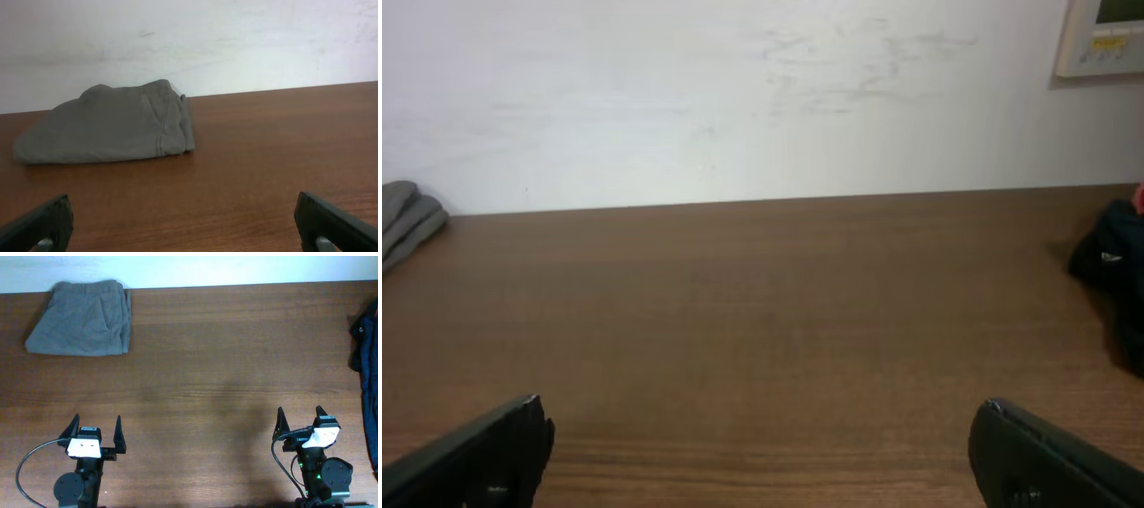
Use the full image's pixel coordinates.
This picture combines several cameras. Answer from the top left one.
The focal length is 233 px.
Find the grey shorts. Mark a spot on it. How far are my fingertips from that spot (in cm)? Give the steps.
Where the fingertips would meet: at (182, 206), depth ≈ 9.5 cm
Grey shorts: at (105, 123), depth ≈ 46.2 cm
Ahead = object depth - fingertip depth = 46.2 - 9.5 = 36.7 cm
Right of the fingertips ≈ -15.8 cm
Down from the fingertips ≈ -3.5 cm
Straight-line distance = √(ahead² + right² + down²) = √(36.7² + (-15.8)² + (-3.5)²) = 40.1 cm
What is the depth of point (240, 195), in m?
0.325
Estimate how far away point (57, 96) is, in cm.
60.5
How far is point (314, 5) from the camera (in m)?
0.554
